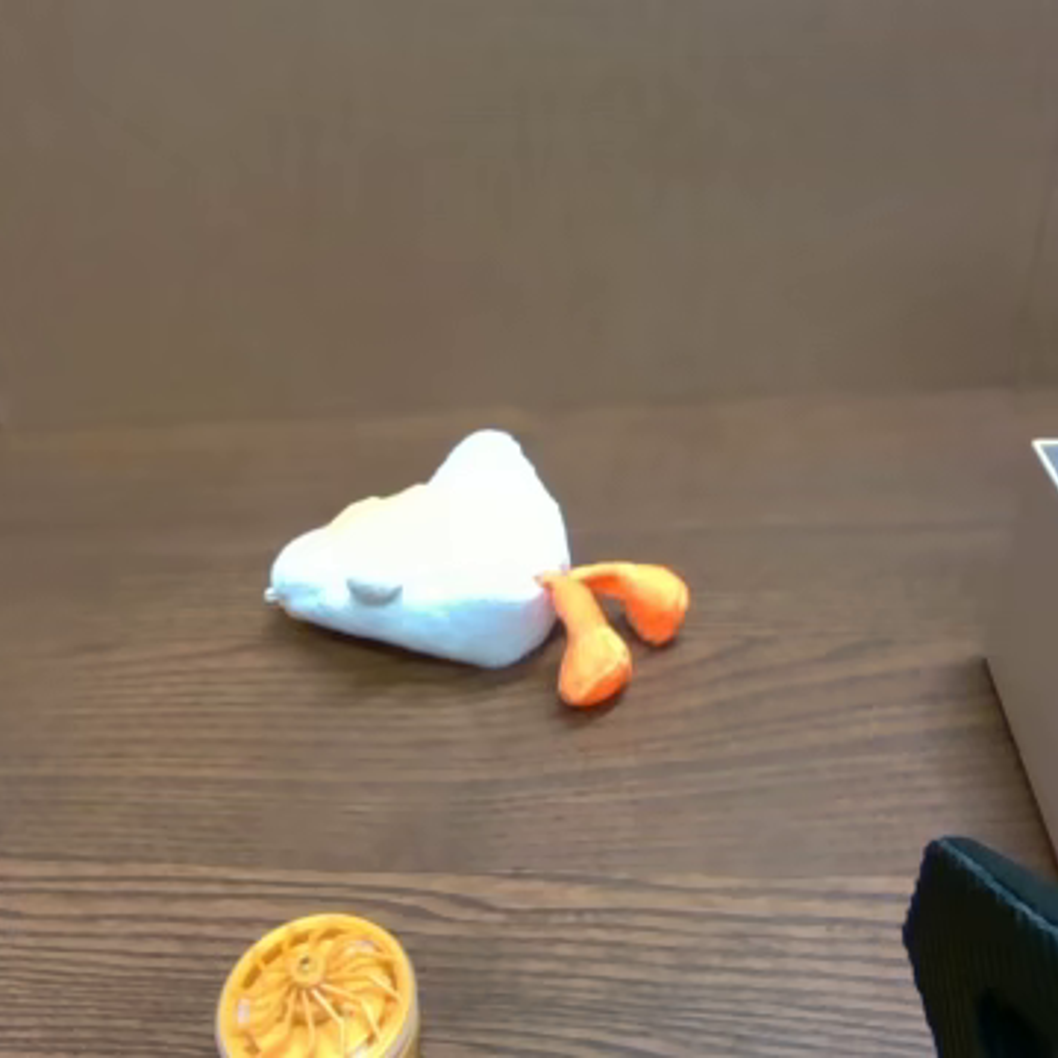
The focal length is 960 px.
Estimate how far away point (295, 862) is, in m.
0.310
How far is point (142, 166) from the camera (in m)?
0.567
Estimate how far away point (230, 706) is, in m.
0.383
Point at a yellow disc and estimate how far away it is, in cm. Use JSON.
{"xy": [321, 983], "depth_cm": 24.6}
